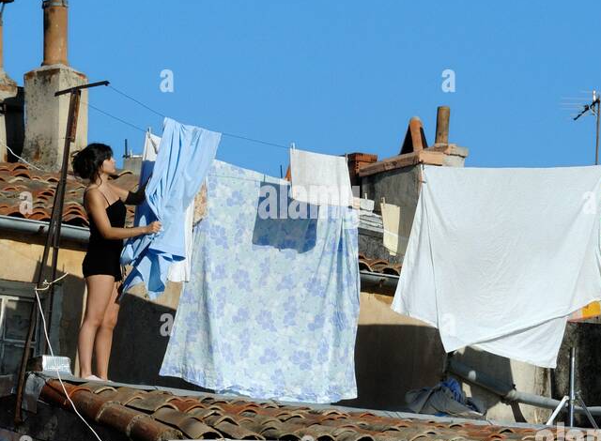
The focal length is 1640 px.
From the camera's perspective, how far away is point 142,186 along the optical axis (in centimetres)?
1245

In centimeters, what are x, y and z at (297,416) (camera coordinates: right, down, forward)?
(-2, 133, 1116)

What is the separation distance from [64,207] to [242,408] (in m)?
3.06

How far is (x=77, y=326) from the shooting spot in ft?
44.3

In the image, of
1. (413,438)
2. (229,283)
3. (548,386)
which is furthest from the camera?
(548,386)

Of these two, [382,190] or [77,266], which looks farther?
[382,190]

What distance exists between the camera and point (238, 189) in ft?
43.3

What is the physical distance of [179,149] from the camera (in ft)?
40.8

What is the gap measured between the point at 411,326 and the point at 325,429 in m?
5.09

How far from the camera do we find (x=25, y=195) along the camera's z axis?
44.8 feet

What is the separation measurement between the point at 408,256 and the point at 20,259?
3.22 m

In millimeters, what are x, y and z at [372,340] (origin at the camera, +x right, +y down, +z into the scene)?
(664, 1107, 15152)

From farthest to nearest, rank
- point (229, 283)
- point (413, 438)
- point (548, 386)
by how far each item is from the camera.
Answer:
point (548, 386) → point (229, 283) → point (413, 438)

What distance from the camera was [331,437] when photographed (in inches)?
403

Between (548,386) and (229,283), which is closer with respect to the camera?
(229,283)

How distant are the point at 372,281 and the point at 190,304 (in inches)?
106

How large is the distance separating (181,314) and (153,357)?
42.7 inches

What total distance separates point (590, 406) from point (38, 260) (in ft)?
18.7

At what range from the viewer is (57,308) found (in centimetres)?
1345

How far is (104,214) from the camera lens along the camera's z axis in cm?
1198

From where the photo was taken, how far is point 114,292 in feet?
40.0

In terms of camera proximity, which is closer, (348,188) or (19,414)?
(19,414)

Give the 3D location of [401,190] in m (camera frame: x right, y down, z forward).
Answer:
(1.06, -0.32, 17.21)
